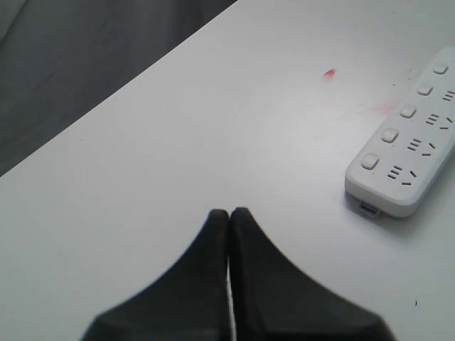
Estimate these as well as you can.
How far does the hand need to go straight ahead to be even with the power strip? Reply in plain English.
24.1 cm along the approach axis.
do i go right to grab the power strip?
yes
